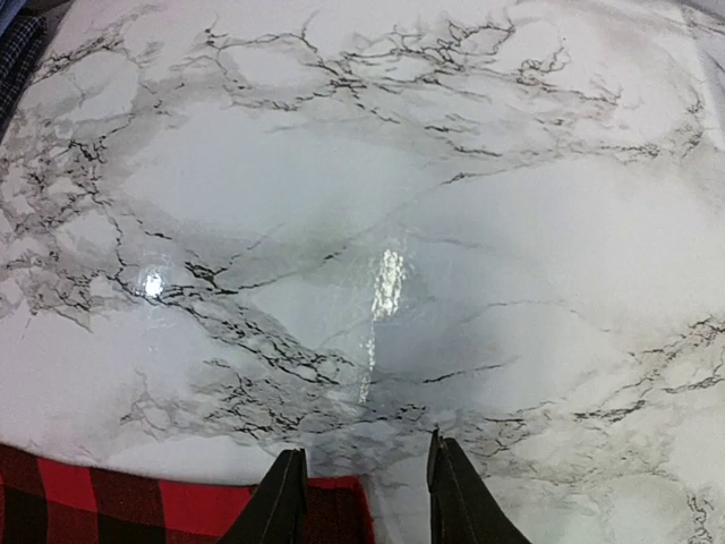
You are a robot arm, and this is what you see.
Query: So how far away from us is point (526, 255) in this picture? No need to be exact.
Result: Its depth is about 0.12 meters.
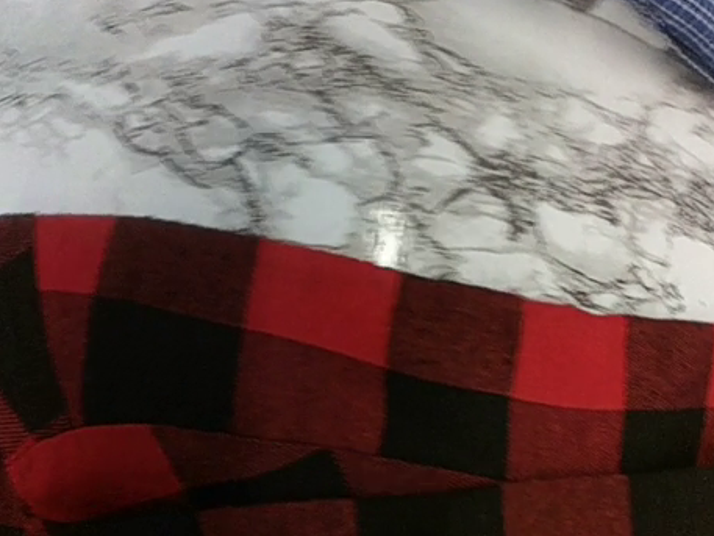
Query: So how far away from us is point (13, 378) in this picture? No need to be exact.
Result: Its depth is about 0.11 meters.
